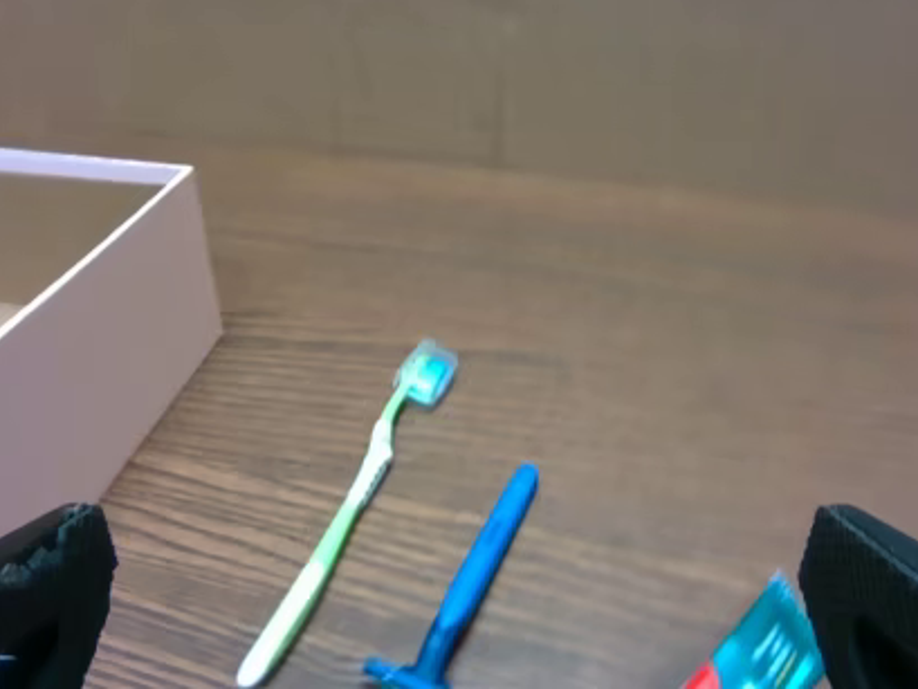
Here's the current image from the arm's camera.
The axial distance from the jaws to the green toothbrush located at (432,364) is 10 inches.
